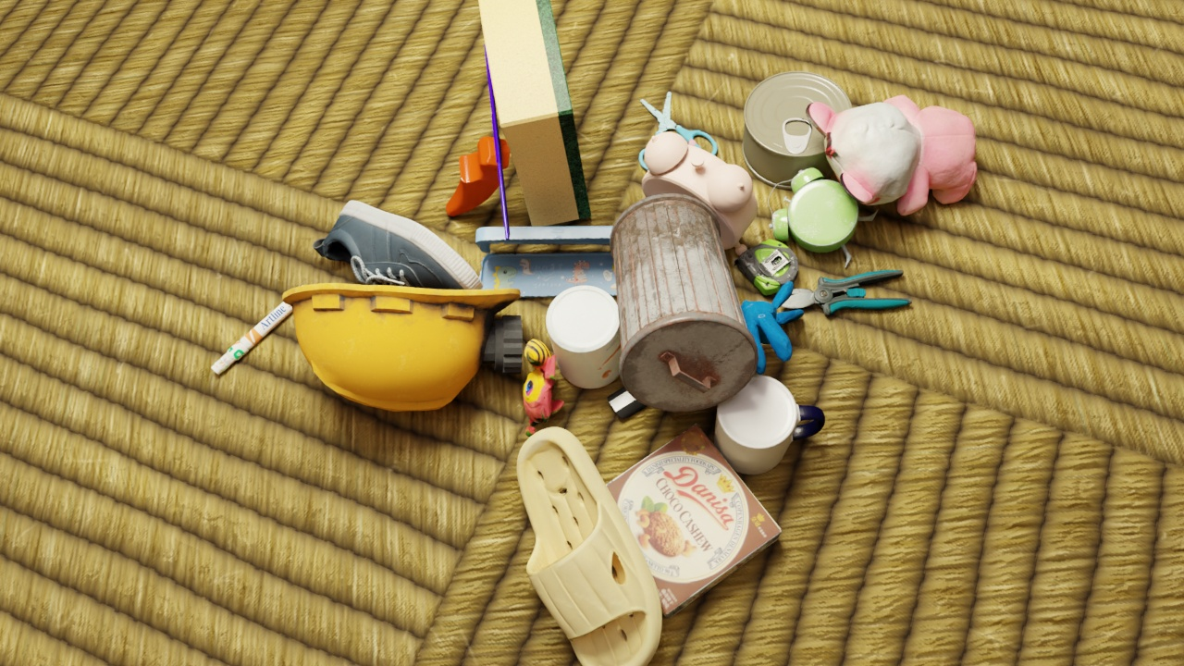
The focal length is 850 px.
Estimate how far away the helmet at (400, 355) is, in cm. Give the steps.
Opposite edges: (284, 292), (516, 299)
Actual size across the line of sight ≈ 25.4 cm
Apparent size = √((516 - 284)² + (299 - 292)²) = 232 px
Distance from the camera = focal length · actual size / apparent size = 850 · 25.4 / 232 = 93.1 cm
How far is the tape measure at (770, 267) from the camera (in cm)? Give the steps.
Opposite edges: (749, 281), (790, 248)
Actual size across the line of sight ≈ 6.1 cm
Apparent size = √((790 - 749)² + (281 - 248)²) = 53 px
Distance from the camera = focal length · actual size / apparent size = 850 · 6.1 / 53 = 97.8 cm
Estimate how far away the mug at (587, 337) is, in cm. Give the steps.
Opposite edges: (584, 285), (584, 389)
Actual size across the line of sight ≈ 11.5 cm
Apparent size = 389 - 285 = 104 px
Distance from the camera = focal length · actual size / apparent size = 850 · 11.5 / 104 = 94.0 cm
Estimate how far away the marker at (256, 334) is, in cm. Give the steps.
Opposite edges: (213, 372), (289, 304)
Actual size across the line of sight ≈ 12.5 cm
Apparent size = √((289 - 213)² + (372 - 304)²) = 102 px
Distance from the camera = focal length · actual size / apparent size = 850 · 12.5 / 102 = 104.2 cm
